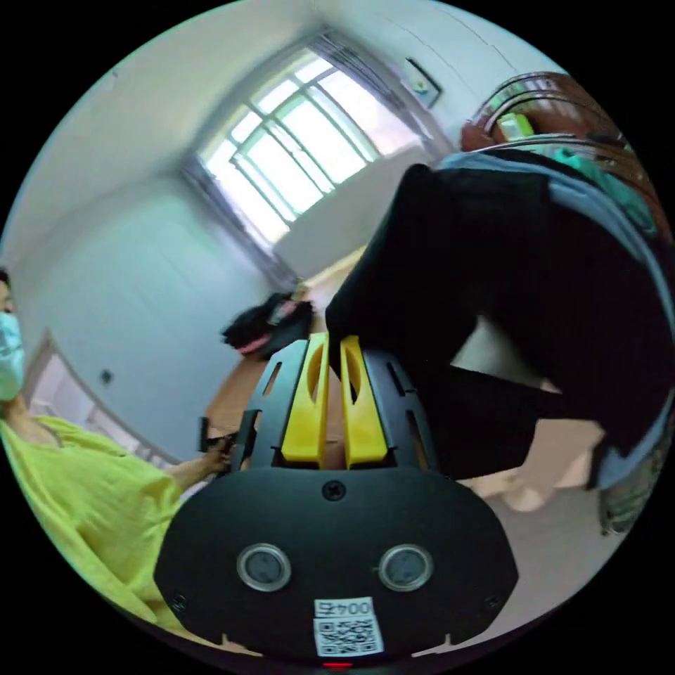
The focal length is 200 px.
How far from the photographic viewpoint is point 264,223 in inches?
88.96

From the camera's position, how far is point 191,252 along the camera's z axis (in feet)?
5.747

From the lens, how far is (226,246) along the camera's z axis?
7.010 ft

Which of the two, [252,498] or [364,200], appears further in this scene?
[364,200]

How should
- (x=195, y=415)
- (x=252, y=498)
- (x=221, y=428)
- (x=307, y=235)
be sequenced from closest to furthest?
(x=252, y=498) → (x=221, y=428) → (x=195, y=415) → (x=307, y=235)

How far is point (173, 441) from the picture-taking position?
1259mm

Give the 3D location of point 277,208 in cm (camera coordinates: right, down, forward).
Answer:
(-79.0, -173.6, 209.3)

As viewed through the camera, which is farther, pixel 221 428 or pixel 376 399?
pixel 221 428

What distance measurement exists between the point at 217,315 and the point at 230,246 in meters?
1.012

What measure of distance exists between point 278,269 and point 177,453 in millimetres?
2475

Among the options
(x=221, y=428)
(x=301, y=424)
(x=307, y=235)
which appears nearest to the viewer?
(x=301, y=424)

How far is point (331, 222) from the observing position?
6.458 ft

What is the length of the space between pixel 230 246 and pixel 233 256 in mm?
168

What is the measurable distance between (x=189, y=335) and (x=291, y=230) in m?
1.680

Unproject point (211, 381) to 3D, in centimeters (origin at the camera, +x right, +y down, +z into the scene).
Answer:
(-129.8, 37.4, 172.7)

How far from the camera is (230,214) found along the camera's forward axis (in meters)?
2.084

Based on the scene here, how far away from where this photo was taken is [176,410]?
137.7cm

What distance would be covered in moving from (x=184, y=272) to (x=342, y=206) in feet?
6.114

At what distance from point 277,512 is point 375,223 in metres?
2.272

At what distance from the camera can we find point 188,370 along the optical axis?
156.5 centimetres

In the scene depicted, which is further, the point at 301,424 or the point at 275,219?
the point at 275,219

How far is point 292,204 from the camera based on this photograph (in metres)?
2.035

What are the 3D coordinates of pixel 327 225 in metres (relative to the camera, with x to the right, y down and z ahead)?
(-0.135, -1.353, 1.998)
